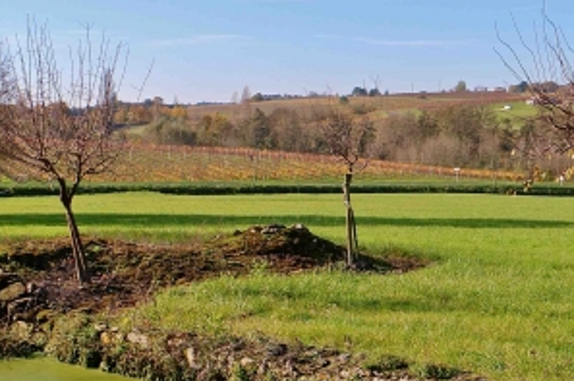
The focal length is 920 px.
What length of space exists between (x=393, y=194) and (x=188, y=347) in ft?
139

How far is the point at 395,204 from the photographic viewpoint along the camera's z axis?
41181 millimetres

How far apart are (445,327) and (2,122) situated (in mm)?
9213

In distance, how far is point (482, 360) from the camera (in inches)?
355

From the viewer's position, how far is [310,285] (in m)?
14.7

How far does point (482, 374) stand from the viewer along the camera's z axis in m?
8.56

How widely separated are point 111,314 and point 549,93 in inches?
281

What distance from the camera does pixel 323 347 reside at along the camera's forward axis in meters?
10.1

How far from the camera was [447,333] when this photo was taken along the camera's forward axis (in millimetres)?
10465

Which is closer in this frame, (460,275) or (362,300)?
(362,300)

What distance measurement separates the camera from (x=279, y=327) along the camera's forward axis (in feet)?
37.0

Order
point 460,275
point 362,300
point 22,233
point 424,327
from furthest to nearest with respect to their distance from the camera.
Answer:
1. point 22,233
2. point 460,275
3. point 362,300
4. point 424,327

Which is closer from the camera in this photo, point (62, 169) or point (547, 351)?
point (547, 351)

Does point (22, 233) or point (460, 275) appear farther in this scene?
point (22, 233)

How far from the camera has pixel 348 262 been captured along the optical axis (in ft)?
56.3

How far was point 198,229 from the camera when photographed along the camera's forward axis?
2289cm

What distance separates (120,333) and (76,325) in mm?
1084

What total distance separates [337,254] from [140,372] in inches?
296

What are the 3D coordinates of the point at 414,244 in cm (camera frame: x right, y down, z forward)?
(295, 124, 2099)

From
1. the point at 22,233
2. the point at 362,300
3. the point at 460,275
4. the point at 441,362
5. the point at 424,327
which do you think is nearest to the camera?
the point at 441,362

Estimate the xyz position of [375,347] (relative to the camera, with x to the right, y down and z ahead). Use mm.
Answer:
(973, 1717, 9915)

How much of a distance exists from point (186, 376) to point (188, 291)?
390cm

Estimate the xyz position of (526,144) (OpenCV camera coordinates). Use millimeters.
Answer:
(3797, -742, 14369)
